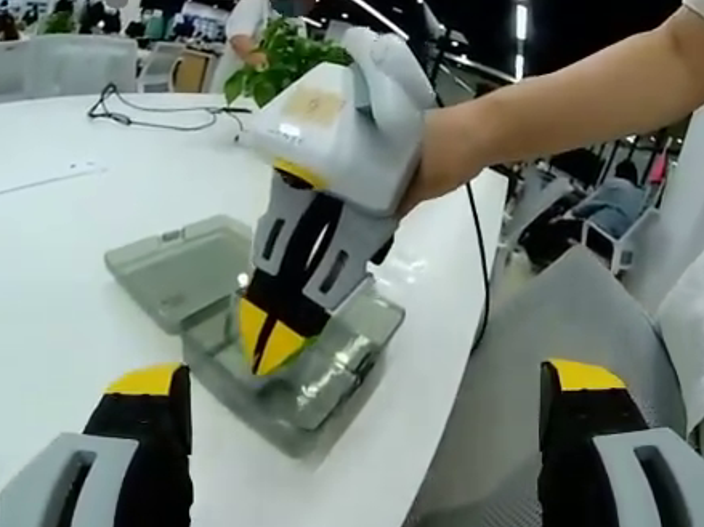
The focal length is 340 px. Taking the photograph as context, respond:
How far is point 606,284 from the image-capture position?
0.878 ft

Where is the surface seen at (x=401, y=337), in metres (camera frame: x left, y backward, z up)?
(-0.052, -0.350, -0.079)

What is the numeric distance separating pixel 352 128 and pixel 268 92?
0.61 metres

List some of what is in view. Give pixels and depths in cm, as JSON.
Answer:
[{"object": "box", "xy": [340, 390], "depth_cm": 21.8}]

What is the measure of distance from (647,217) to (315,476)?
2.55 m

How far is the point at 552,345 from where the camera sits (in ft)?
0.92

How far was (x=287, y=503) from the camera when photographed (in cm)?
17.1

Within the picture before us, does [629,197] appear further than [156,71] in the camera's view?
No

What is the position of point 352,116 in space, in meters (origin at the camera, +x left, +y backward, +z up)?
(0.000, -0.126, 0.059)

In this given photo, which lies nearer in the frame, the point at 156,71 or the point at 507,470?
the point at 507,470

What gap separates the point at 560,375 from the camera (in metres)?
0.09

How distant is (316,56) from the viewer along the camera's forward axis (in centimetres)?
61.6

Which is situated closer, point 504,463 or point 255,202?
point 504,463

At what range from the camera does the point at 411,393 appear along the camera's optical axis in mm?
285

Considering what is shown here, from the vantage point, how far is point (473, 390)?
1.043 ft

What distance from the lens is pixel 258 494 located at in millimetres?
171

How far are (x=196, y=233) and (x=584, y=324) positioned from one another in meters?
0.40

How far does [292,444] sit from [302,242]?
0.14m
